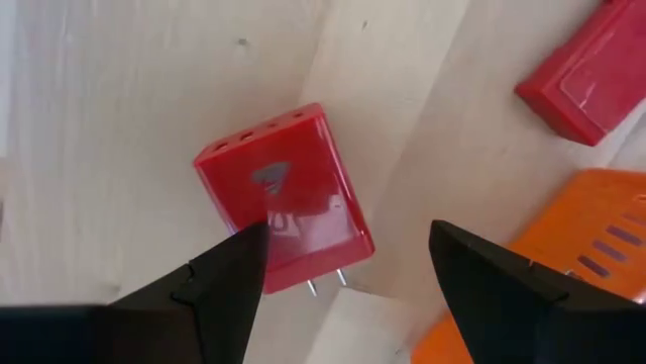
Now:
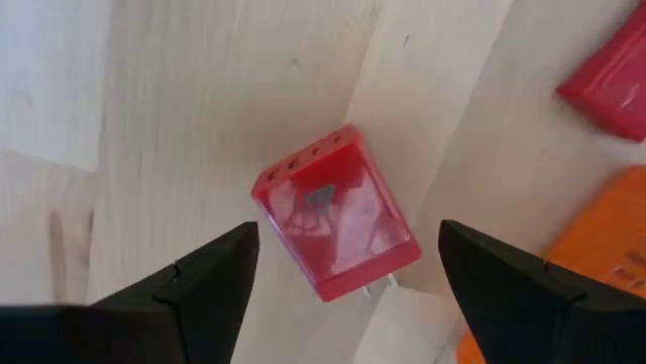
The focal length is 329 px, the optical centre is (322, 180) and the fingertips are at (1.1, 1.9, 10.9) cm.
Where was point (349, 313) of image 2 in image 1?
[298, 313]
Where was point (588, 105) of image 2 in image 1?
[547, 105]
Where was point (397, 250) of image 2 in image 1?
[348, 244]
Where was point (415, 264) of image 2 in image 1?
[369, 264]
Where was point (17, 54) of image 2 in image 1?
out of view
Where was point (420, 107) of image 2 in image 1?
[379, 97]
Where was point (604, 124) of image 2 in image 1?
[560, 126]
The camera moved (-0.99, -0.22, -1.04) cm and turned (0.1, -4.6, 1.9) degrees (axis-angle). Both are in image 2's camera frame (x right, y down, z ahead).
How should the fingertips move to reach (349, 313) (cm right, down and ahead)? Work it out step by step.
Match in image 1: (298, 313)
Lens distortion: small
With the camera's turn undone = (298, 313) rotated by (-0.1, 4.6, -1.9) degrees = (329, 314)
Shift in x = 329 - 349 = -20 px
Pixels from centre = 329 - 322 = 7 px
Depth = (focal length * move right - pixels from centre * move ahead) / shift = (329 * (-0.99) - 7 * (-1.04)) / (-20) = (-325.71 - (-7.28)) / (-20) = -318.43 / (-20) = 15.9 cm
Right of the camera = (x - centre x) * depth / focal length = (349 - 322) * 15.9 / 329 = 1.3 cm
Down from the camera = (y - centre y) * depth / focal length = (313 - 180) * 15.9 / 329 = 6.4 cm
From the fingertips = (right, down, depth) - fingertips = (1.3, 6.4, 15.9) - (1.1, 1.9, 10.9) = (0.2, 4.5, 5.0) cm
Between the fingers? no
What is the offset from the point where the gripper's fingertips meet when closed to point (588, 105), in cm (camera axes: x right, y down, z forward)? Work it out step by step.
Match in image 1: (547, 105)
Lens distortion: small, but there's too little parallax to triangulate reliably
Depth by eye: about 12.4 cm
Right of the camera: about 10.2 cm
Down from the camera: about -2.9 cm
From the fingertips = (right, down, depth) - fingertips = (10.2, -2.9, 12.4) - (1.1, 1.9, 10.9) = (9.1, -4.8, 1.5) cm
Between the fingers? no
